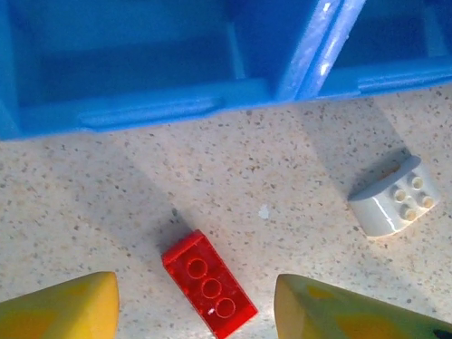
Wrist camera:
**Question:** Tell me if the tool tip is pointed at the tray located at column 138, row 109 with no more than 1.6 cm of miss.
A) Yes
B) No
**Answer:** B) No

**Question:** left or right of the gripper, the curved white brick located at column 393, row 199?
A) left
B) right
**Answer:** B) right

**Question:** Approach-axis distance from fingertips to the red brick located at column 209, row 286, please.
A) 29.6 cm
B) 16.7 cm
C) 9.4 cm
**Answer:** C) 9.4 cm

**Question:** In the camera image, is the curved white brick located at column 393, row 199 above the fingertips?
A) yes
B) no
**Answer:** A) yes

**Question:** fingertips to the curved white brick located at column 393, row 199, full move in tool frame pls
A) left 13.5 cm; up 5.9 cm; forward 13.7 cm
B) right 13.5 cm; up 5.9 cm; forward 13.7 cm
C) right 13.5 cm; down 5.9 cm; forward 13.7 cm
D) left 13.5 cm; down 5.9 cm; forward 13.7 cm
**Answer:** C) right 13.5 cm; down 5.9 cm; forward 13.7 cm

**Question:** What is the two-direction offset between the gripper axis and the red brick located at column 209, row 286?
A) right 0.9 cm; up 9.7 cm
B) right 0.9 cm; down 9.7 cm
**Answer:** B) right 0.9 cm; down 9.7 cm

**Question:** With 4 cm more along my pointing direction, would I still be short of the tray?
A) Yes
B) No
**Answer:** A) Yes

